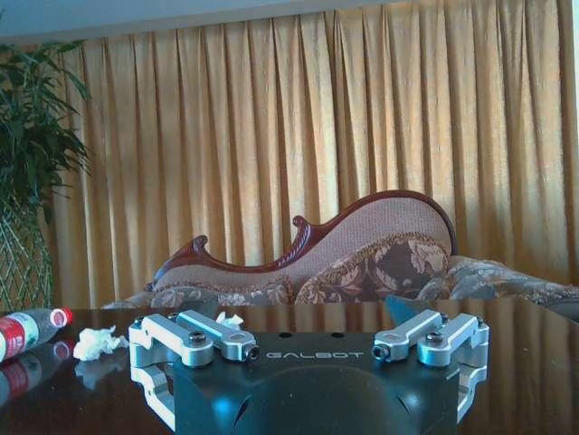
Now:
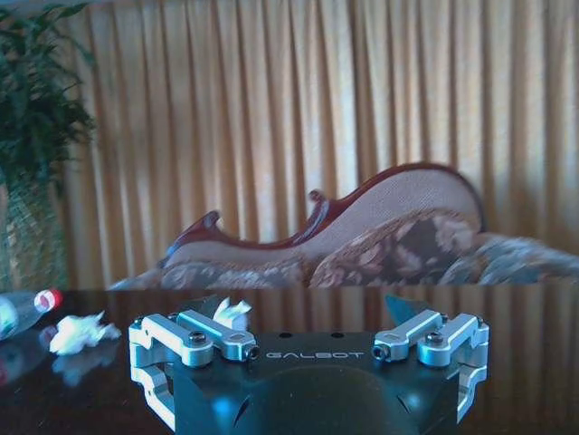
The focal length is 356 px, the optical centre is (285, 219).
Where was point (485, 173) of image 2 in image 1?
[455, 200]
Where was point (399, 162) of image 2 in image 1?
[377, 190]
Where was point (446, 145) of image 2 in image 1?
[420, 174]
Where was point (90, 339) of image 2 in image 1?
[107, 347]
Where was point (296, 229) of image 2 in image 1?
[280, 253]
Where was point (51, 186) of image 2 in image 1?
[41, 211]
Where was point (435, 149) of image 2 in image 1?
[410, 178]
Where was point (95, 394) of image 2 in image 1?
[119, 388]
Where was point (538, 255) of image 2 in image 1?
[500, 275]
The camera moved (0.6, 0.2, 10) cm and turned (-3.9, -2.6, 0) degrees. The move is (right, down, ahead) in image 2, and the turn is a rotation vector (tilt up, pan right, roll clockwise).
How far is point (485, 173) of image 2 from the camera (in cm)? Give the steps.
Same point in image 1: (455, 200)
Lens distortion: small
With the camera's turn undone = (455, 200) rotated by (3.9, 2.6, 0) degrees = (476, 175)
Disparity in x = 476 - 485 = -9 px, too small to triangulate
Depth by eye ~ 222.3 cm
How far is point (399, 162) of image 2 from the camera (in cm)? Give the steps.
Same point in image 1: (377, 190)
Lens distortion: small
With the camera's turn undone = (377, 190) rotated by (3.9, 2.6, 0) degrees = (395, 165)
Disparity in x = 395 - 399 = -4 px, too small to triangulate
Depth by eye ~ 229.3 cm
